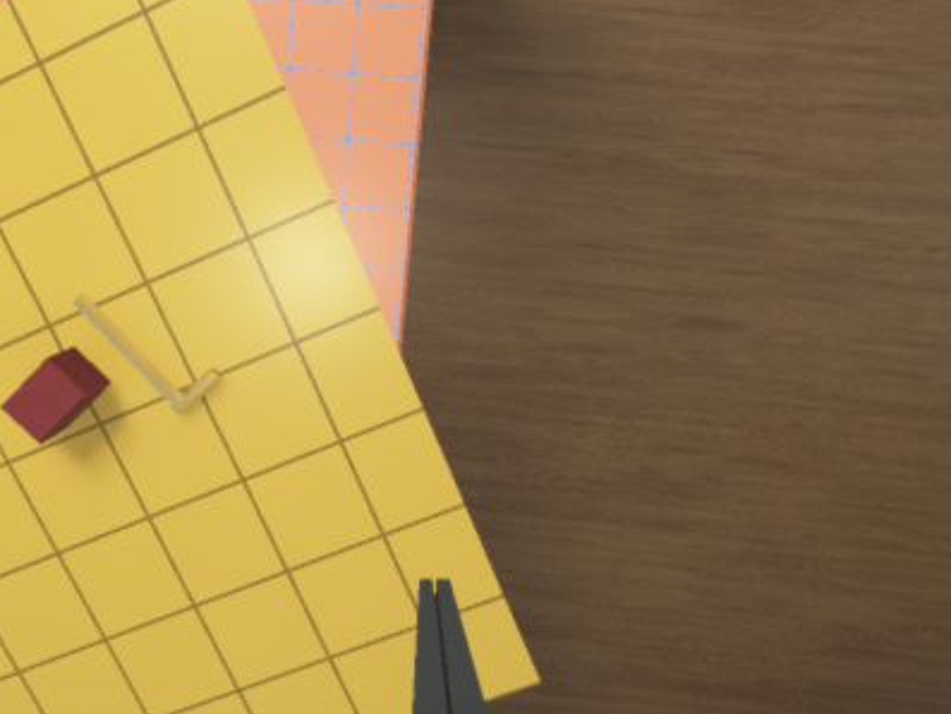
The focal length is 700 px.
distance from fingertips to the hex key (cm): 26.3
L/R offset from the jaws to the block (cm; count right as positive): -16.5
remaining stroke from the jaw tips to the block (cm): 19.3
left or right from the fingertips to the surface at [259, 458]: left
the surface at [360, 341] distance from lens (cm): 35.9
